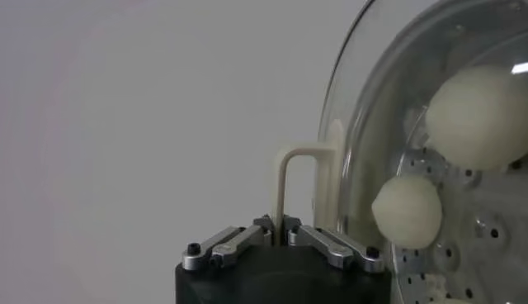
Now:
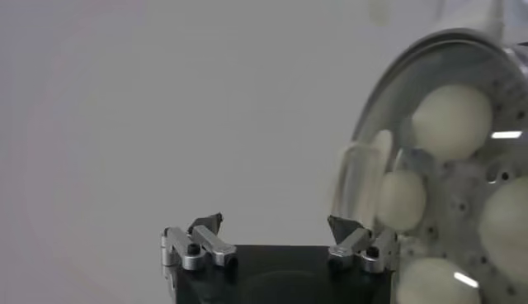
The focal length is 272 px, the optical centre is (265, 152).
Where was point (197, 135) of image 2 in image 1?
[170, 133]
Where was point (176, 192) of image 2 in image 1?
[153, 200]
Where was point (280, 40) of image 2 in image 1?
[257, 13]
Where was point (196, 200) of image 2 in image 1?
[177, 206]
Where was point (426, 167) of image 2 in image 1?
[441, 169]
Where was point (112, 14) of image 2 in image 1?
out of view
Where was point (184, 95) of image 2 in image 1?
[149, 88]
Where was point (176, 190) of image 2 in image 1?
[152, 197]
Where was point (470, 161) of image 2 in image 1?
[506, 169]
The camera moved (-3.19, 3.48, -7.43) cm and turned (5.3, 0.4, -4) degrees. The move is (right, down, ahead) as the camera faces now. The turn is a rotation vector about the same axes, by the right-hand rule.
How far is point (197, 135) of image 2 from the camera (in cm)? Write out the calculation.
Match in image 1: (170, 133)
Lens distortion: small
With the camera's turn undone = (170, 133) rotated by (-5.3, -0.4, 4) degrees = (169, 152)
Parallax in x = 169 - 197 = -28 px
Pixels from centre = 169 - 265 = -96 px
Depth = (focal length · move right - pixels from centre · move ahead) / parallax = (272 · (-3.19) - (-96) · (-7.43)) / (-28) = (-867.68 - 713.28) / (-28) = -1580.96 / (-28) = 56.5 cm
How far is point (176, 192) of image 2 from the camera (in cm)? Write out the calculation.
Match in image 1: (153, 200)
Lens distortion: small
With the camera's turn undone = (153, 200) rotated by (-5.3, -0.4, 4) degrees = (145, 218)
Parallax in x = 145 - 176 = -31 px
Pixels from centre = 145 - 265 = -120 px
Depth = (focal length · move right - pixels from centre · move ahead) / parallax = (272 · (-3.19) - (-120) · (-7.43)) / (-31) = (-867.68 - 891.6) / (-31) = -1759.28 / (-31) = 56.8 cm
